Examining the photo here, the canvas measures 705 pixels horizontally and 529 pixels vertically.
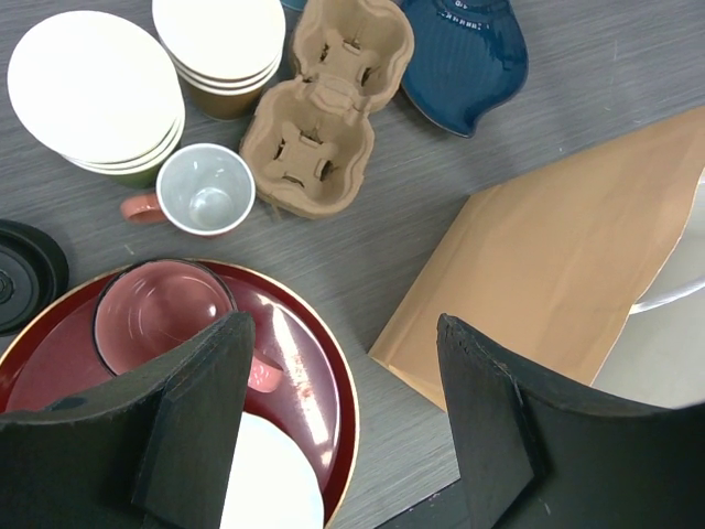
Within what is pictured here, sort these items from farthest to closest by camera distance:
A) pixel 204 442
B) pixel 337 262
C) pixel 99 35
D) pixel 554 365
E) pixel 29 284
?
pixel 337 262
pixel 29 284
pixel 99 35
pixel 554 365
pixel 204 442

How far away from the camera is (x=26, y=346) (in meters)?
0.335

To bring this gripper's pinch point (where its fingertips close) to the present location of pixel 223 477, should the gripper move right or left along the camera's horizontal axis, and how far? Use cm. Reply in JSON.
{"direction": "left", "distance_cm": 3.1}

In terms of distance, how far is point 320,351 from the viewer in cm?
40.9

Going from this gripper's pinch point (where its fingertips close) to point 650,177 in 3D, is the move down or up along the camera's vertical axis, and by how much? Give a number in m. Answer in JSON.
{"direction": "up", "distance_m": 0.066}

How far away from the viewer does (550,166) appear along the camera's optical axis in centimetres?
34.2

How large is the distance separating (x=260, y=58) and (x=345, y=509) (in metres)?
0.403

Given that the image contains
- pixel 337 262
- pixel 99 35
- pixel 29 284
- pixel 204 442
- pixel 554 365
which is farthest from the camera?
pixel 337 262

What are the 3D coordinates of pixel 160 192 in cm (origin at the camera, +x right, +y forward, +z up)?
(-13.7, 30.5, 5.3)

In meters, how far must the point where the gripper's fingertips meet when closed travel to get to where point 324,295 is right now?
0.276

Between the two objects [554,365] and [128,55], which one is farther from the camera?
[128,55]

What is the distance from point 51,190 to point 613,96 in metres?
0.633

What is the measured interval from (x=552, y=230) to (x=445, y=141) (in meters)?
0.228

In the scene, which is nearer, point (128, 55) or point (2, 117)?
point (128, 55)

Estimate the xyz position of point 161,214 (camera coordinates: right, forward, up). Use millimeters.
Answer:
(-150, 336, 41)

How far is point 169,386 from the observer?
83mm

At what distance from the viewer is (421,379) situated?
1.015ft

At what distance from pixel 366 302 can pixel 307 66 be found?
22.5cm

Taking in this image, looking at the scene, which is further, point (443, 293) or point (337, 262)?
point (337, 262)

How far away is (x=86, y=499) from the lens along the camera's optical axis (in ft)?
0.195

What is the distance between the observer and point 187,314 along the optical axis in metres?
0.378

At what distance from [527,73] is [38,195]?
492 millimetres

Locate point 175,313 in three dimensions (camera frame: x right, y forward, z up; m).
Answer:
(-0.155, 0.375, -0.041)

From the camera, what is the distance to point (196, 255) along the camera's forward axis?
0.393 m

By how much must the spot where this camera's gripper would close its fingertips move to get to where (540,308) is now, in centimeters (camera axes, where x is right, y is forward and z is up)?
(10.8, 9.2, -0.5)

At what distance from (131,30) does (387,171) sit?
0.261 m

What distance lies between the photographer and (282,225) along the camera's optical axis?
1.368 feet
